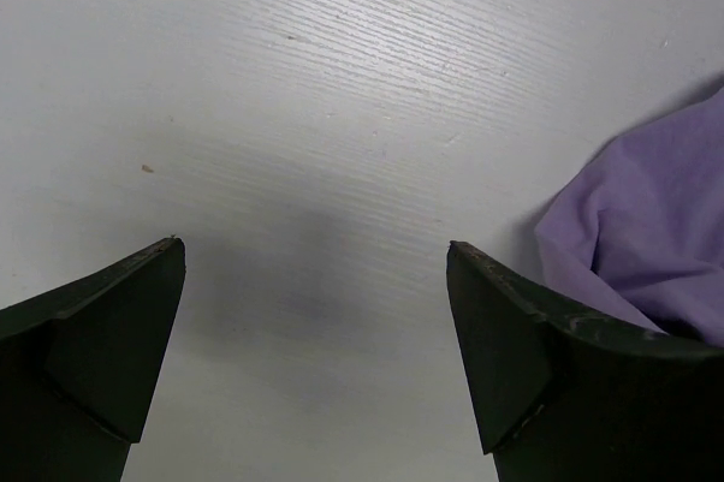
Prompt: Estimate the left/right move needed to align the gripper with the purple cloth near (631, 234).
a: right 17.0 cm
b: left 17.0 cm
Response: a

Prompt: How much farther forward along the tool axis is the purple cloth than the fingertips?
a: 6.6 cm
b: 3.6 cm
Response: a

